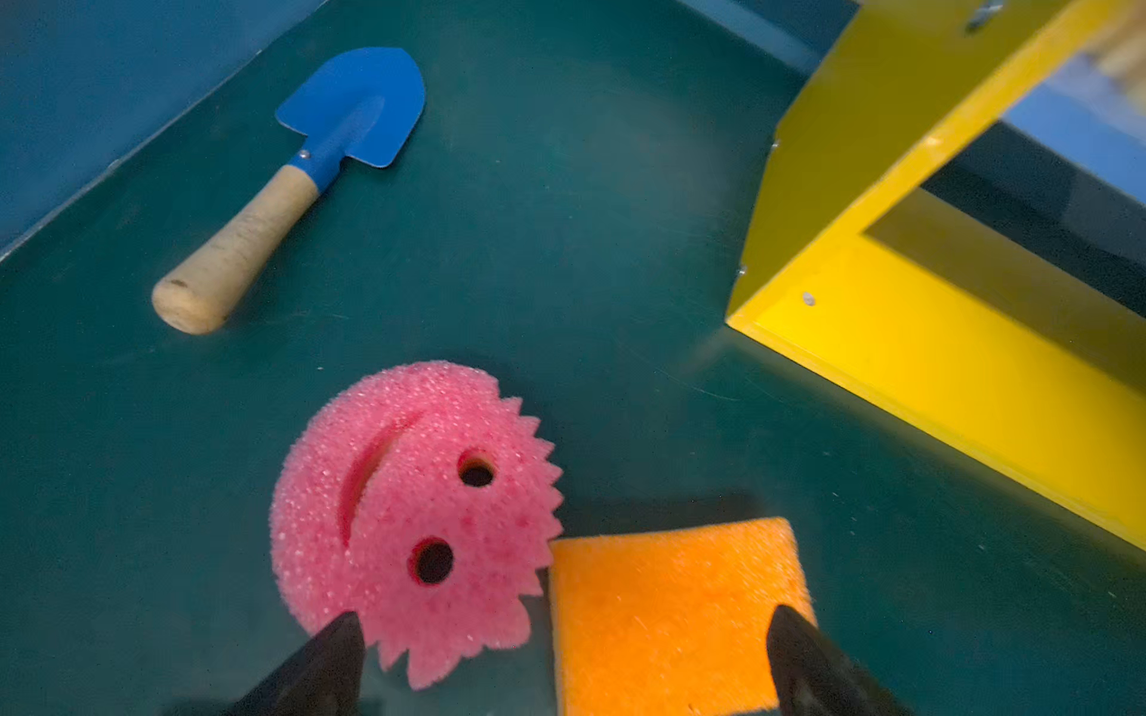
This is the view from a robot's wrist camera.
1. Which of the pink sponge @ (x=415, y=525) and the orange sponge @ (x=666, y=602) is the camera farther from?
The orange sponge
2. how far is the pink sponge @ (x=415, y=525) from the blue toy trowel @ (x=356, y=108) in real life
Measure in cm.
22.9 centimeters
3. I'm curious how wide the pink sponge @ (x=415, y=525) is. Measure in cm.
9.5 centimeters
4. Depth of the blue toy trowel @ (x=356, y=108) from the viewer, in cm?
23.2 centimeters
